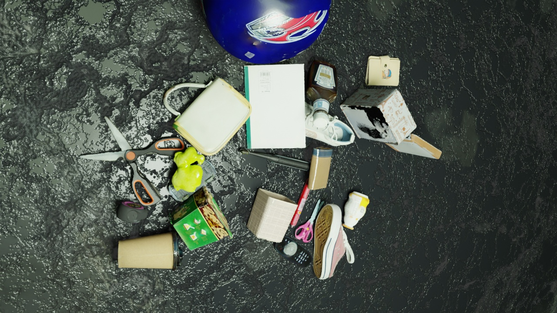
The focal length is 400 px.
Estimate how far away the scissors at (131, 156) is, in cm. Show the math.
Edge pixels: (79, 156), (160, 194)
True size across the line of sight ≈ 20.1 cm
Size in the image = √((160 - 79)² + (194 - 156)²) = 89 px
Depth = focal length · true size / size in the image = 400 · 20.1 / 89 = 90.3 cm
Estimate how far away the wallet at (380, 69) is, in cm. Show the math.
Edge pixels: (366, 70), (399, 70)
True size across the line of sight ≈ 9.7 cm
Size in the image = 399 - 366 = 33 px
Depth = focal length · true size / size in the image = 400 · 9.7 / 33 = 117.6 cm
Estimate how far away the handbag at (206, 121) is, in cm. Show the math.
Edge pixels: (171, 86), (230, 139)
True size across the line of sight ≈ 18.5 cm
Size in the image = √((230 - 171)² + (139 - 86)²) = 79 px
Depth = focal length · true size / size in the image = 400 · 18.5 / 79 = 93.7 cm
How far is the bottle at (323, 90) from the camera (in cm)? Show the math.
Edge pixels: (325, 62), (318, 128)
True size across the line of sight ≈ 17.0 cm
Size in the image = √((325 - 318)² + (128 - 62)²) = 66 px
Depth = focal length · true size / size in the image = 400 · 17.0 / 66 = 103.0 cm
